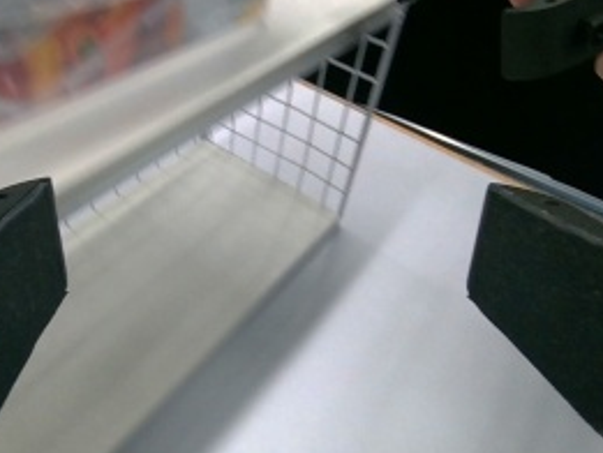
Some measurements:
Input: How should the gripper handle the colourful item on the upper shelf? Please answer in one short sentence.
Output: It should grasp the item gently and lift it clear of the shelf edge before drawing it out.
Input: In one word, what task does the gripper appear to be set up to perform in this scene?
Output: Shelving
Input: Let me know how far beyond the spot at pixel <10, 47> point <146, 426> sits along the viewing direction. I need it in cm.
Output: 15.6 cm
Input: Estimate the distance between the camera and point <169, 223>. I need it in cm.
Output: 39.4 cm
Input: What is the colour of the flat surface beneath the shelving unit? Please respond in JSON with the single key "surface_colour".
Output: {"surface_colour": "white"}
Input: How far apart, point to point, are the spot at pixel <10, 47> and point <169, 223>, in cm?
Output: 26.0 cm
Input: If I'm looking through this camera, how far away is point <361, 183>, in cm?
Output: 48.9 cm
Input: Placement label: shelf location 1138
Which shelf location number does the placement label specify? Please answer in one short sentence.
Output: The label specifies shelf location 1138.
